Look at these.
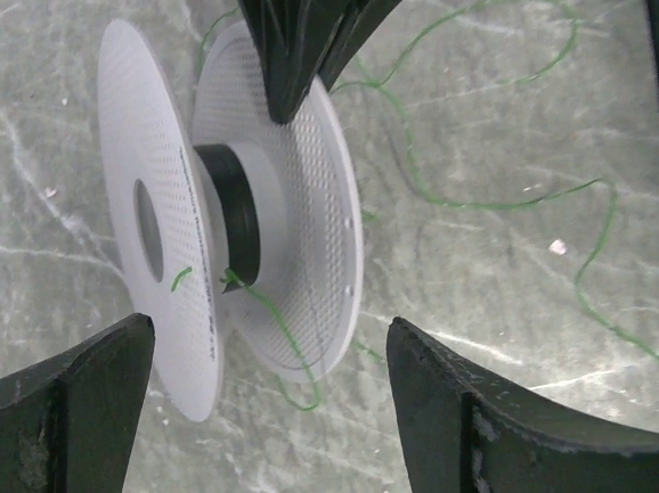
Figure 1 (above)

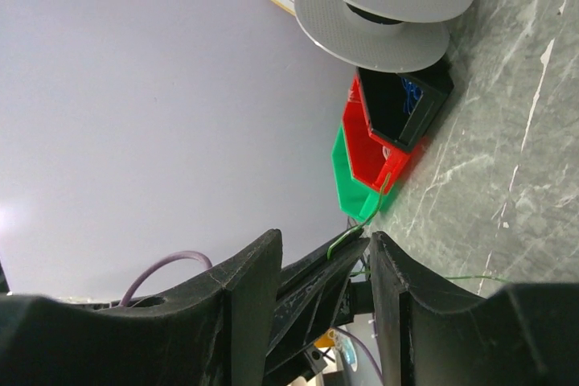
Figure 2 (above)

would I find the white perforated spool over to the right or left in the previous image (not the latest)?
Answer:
Left
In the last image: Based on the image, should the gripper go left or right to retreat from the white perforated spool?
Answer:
Left
